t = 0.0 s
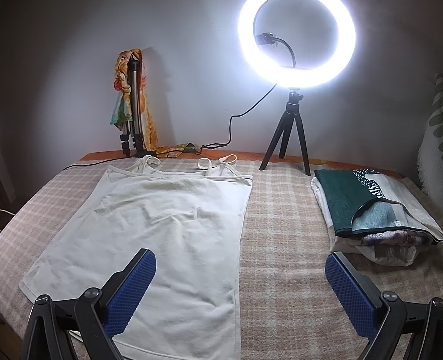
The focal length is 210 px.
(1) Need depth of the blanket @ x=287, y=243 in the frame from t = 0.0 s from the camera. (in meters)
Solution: The blanket @ x=287, y=243 in the frame from t = 0.0 s sits about 0.302 m away.
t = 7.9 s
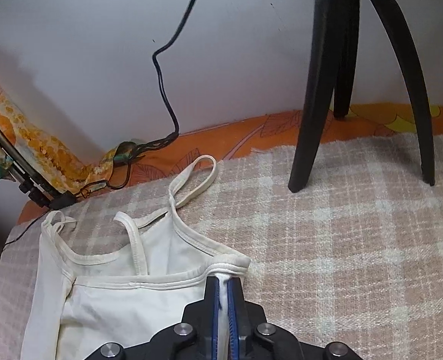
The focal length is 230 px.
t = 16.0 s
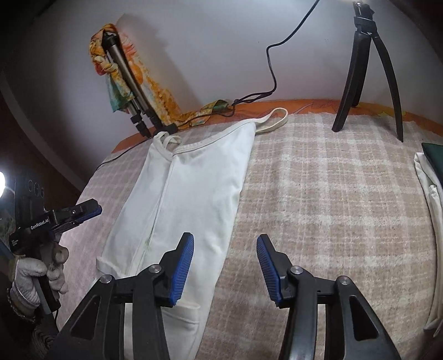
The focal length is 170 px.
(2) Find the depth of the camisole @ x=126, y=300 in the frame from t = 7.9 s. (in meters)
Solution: Roughly 0.151 m.
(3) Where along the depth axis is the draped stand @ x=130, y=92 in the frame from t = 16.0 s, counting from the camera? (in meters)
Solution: Its depth is about 0.296 m.
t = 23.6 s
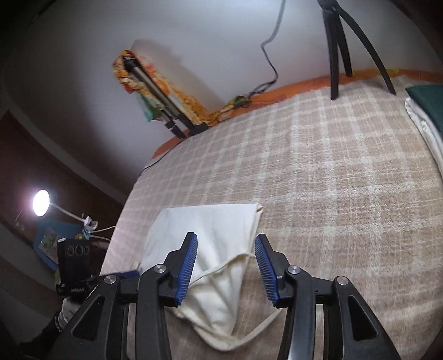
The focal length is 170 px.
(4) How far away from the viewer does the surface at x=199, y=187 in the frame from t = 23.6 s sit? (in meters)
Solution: Roughly 0.291 m.
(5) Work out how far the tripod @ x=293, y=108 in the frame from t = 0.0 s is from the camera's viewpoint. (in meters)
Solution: About 0.434 m from the camera.
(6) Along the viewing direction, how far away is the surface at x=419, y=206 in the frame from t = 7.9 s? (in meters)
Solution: About 0.121 m from the camera.
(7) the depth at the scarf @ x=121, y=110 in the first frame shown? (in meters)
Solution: The scarf @ x=121, y=110 in the first frame shown sits about 0.542 m away.
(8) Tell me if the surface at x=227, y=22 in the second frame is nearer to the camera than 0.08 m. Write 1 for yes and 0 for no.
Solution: 0
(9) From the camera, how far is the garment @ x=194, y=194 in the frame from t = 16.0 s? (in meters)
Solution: The camera is 0.201 m from the garment @ x=194, y=194 in the frame from t = 16.0 s.
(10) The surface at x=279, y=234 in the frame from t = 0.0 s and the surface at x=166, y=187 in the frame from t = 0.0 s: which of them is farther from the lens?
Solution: Farther: the surface at x=166, y=187 in the frame from t = 0.0 s
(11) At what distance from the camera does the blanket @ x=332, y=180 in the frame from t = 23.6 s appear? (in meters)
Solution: Approximately 0.153 m.
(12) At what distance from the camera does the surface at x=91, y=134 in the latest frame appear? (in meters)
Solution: 0.692 m, roughly.
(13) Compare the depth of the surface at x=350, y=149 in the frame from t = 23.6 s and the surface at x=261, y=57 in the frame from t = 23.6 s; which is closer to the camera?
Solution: The surface at x=350, y=149 in the frame from t = 23.6 s is closest.
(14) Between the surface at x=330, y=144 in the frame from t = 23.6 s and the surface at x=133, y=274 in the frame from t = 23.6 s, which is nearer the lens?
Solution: The surface at x=330, y=144 in the frame from t = 23.6 s is closest.
